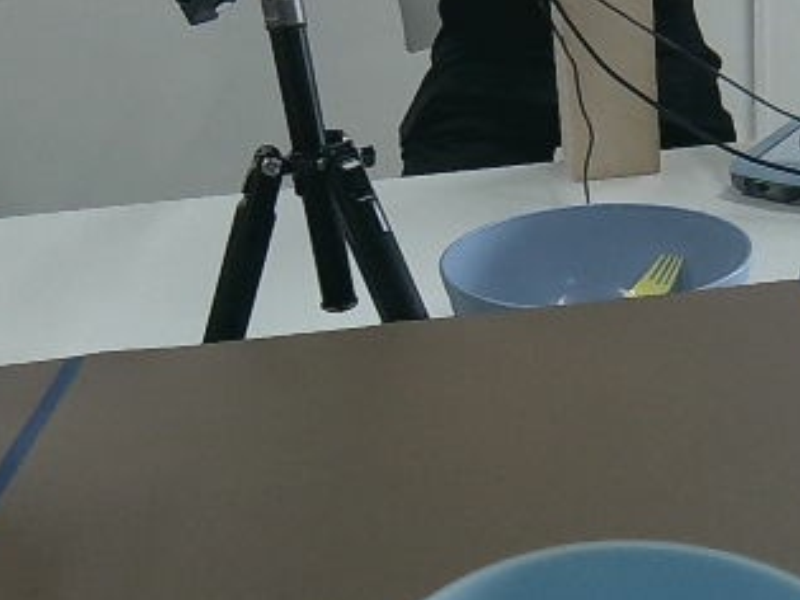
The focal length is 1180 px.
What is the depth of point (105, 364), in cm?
61.1
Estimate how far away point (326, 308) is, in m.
0.702
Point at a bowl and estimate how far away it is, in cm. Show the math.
Pixel: (560, 255)
Edge pixels: (440, 268), (748, 237)
Span in pixels = sqrt((748 - 440)^2 + (268 - 237)^2) = 310 px
True span ≈ 19.5 cm
Depth = focal length * true span / span in pixels = 1180 * 19.5 / 310 = 74.2 cm
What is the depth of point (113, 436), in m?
0.537
